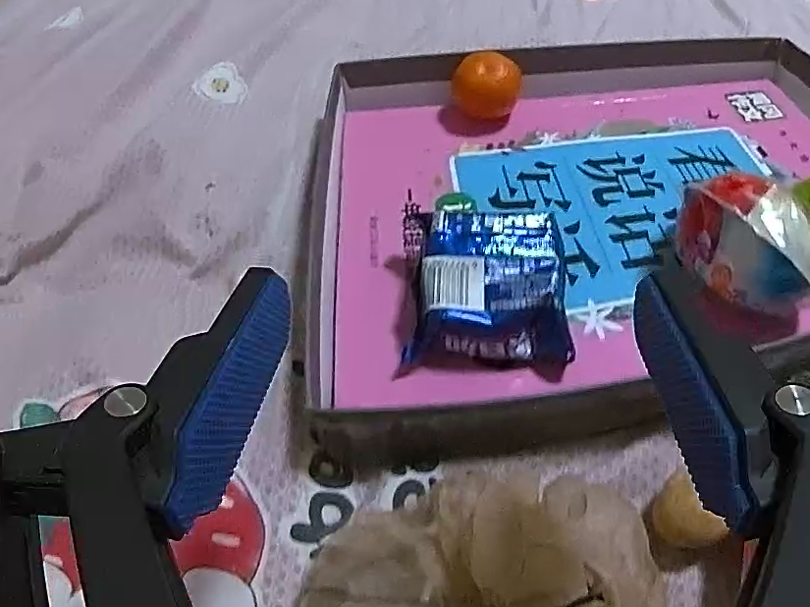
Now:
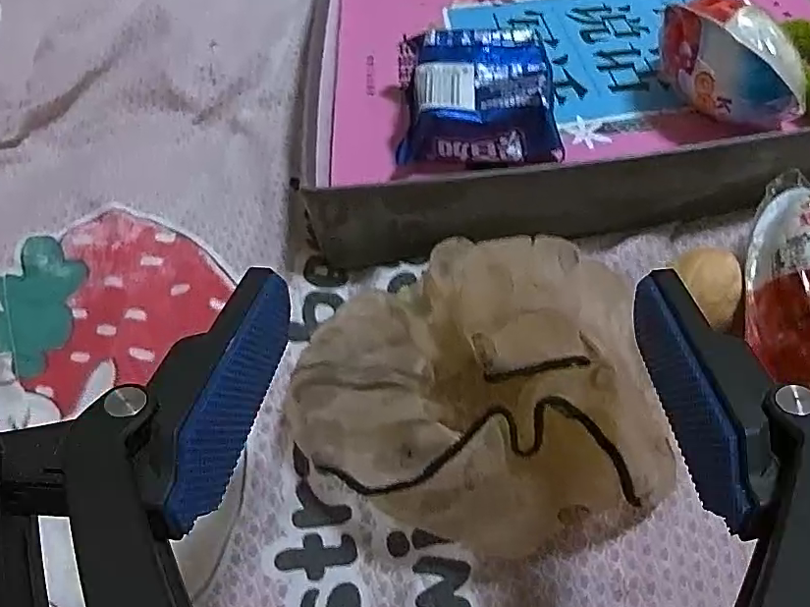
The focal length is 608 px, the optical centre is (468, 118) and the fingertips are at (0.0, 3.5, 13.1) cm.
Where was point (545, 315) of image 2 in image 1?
[551, 550]
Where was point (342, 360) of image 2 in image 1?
[351, 581]
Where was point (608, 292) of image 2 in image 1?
[613, 516]
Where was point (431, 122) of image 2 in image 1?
[439, 321]
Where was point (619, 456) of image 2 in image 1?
out of view
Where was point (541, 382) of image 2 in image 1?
out of view
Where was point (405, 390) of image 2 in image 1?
out of view
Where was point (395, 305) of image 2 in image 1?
[401, 528]
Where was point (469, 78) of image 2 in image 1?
[479, 274]
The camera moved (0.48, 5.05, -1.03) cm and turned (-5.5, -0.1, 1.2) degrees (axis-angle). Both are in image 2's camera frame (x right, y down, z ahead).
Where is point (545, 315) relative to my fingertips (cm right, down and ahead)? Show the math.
Match in image 1: (551, 550)
Lens distortion: too large to triangulate
Depth by eye ~ 13.7 cm
Right of the camera ~ 1.8 cm
Down from the camera ~ 4.6 cm
Offset = (right, down, depth) - fingertips = (1.8, 4.6, 13.7) - (0.0, 3.5, 13.1) = (1.8, 1.1, 0.6) cm
Is that point where the fingertips would close? maybe
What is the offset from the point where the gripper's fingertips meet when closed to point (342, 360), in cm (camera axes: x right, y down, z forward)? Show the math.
Match in image 1: (351, 581)
Lens distortion: too large to triangulate
Depth by eye ~ 14.8 cm
Right of the camera ~ -3.3 cm
Down from the camera ~ 6.3 cm
Offset = (right, down, depth) - fingertips = (-3.3, 6.3, 14.8) - (0.0, 3.5, 13.1) = (-3.3, 2.8, 1.7) cm
Is that point where the fingertips would close? no
